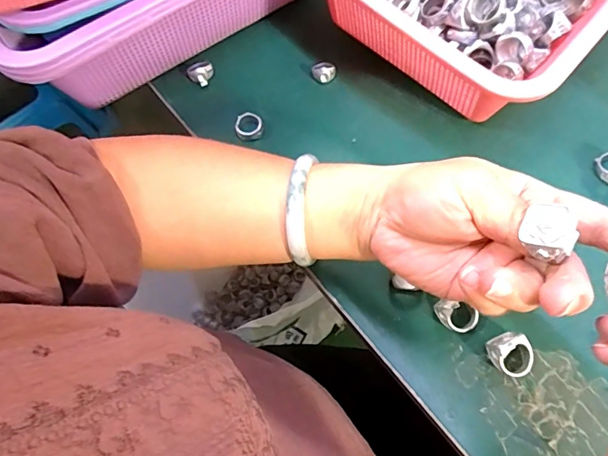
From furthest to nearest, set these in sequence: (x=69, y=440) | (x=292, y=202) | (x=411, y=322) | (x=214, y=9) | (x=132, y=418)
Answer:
(x=214, y=9) > (x=411, y=322) > (x=292, y=202) > (x=132, y=418) > (x=69, y=440)

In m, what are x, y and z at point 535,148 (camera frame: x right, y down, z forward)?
(0.190, -0.065, 0.369)

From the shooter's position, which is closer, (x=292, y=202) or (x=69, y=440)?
(x=69, y=440)

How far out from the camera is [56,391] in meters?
0.189

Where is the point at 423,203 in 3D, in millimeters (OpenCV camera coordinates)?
(59, -12, 222)

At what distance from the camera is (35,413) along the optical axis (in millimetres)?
178

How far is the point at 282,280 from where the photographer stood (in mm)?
998

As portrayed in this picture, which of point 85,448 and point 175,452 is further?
point 175,452

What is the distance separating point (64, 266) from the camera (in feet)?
0.818

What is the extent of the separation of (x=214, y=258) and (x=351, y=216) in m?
0.095

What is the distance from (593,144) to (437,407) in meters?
0.246

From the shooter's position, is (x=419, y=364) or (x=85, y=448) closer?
(x=85, y=448)

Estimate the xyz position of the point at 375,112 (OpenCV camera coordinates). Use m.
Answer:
(0.062, -0.099, 0.395)

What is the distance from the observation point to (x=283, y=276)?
3.280 ft

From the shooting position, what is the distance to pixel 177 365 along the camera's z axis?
0.233 meters

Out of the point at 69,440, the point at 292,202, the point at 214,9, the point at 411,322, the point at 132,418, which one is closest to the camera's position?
the point at 69,440

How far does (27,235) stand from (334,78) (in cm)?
27.8

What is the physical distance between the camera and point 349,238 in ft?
0.854

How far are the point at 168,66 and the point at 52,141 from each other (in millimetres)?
175

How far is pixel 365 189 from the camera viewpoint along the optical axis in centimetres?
25.1

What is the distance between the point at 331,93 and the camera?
40.2 cm

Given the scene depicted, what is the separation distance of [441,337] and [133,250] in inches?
8.17
